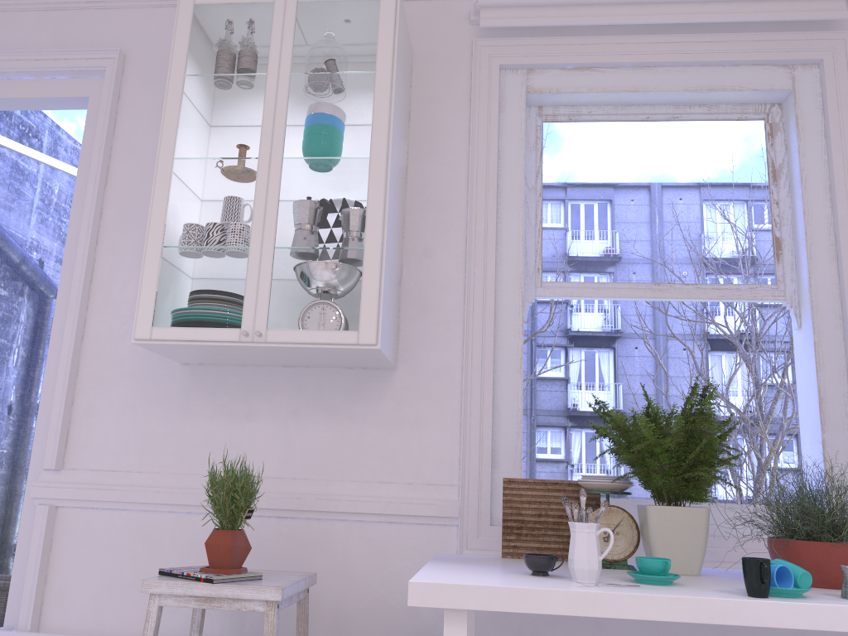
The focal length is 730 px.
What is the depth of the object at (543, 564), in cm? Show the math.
Edges: (523, 557), (564, 560)
True size ≈ 9.8 cm
Apparent size = sqrt((564 - 523)^2 + (560 - 557)^2) = 41 px
Distance = focal length * true size / apparent size = 730 * 9.8 / 41 = 174.5 cm
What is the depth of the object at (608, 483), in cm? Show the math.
Edges: (577, 482), (633, 484)
True size ≈ 16.2 cm
Apparent size = sqrt((633 - 577)^2 + (484 - 482)^2) = 56 px
Distance = focal length * true size / apparent size = 730 * 16.2 / 56 = 211.2 cm
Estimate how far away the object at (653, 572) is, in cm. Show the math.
Edges: (627, 572), (679, 576)
True size ≈ 12.2 cm
Apparent size = sqrt((679 - 627)^2 + (576 - 572)^2) = 52 px
Distance = focal length * true size / apparent size = 730 * 12.2 / 52 = 171.3 cm
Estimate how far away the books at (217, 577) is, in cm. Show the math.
Edges: (158, 574), (261, 578)
True size ≈ 30.1 cm
Apparent size = sqrt((261 - 158)^2 + (578 - 574)^2) = 103 px
Distance = focal length * true size / apparent size = 730 * 30.1 / 103 = 213.3 cm
